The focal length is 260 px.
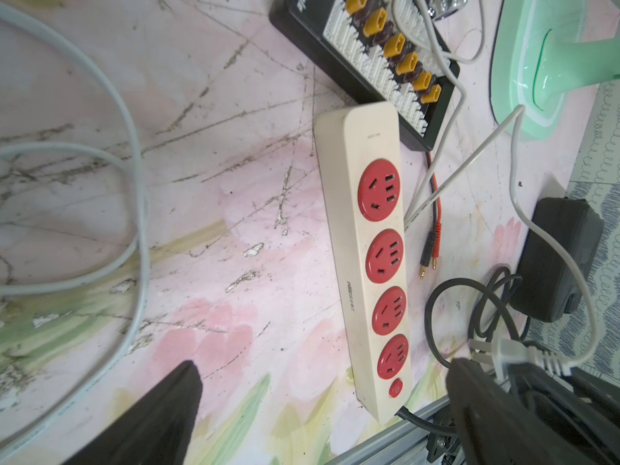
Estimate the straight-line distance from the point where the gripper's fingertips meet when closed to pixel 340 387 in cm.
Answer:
16.3

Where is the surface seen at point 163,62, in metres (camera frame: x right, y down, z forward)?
(-0.063, -0.069, 0.115)

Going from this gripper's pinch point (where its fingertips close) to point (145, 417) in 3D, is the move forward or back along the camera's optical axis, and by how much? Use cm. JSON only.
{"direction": "back", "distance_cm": 2.4}

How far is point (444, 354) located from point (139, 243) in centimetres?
37.5

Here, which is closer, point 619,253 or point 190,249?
point 190,249

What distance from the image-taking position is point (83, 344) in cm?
12.4

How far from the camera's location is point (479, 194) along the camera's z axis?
0.302 metres

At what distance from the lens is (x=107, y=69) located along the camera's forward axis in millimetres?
107

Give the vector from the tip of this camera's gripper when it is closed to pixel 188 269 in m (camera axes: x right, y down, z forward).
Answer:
(-0.069, -0.030, 0.045)

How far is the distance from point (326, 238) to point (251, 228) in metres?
0.056

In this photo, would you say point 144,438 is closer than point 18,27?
Yes

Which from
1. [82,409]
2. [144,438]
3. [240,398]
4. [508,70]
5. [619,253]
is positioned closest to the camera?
[144,438]

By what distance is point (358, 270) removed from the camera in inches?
6.95

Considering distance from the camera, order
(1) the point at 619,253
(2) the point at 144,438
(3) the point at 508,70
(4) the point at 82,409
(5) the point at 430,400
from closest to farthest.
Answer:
1. (2) the point at 144,438
2. (4) the point at 82,409
3. (3) the point at 508,70
4. (5) the point at 430,400
5. (1) the point at 619,253

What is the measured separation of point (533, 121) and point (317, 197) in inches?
11.94

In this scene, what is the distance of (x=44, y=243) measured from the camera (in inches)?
4.30

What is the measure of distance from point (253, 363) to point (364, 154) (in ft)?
0.473

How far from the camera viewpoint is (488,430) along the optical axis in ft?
0.244

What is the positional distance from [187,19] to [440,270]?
0.296m

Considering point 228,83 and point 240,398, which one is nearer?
point 228,83

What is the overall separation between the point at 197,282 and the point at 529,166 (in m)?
0.464

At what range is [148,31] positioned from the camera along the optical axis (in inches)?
4.33

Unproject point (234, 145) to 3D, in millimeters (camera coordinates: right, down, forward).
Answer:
(-39, -43, 139)

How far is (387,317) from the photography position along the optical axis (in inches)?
7.78

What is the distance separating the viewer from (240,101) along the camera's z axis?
0.443 feet

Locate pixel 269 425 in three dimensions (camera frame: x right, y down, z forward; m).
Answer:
(-0.029, 0.134, 0.198)

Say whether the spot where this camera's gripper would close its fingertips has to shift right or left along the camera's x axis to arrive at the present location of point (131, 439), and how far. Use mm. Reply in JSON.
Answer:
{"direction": "left", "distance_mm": 49}
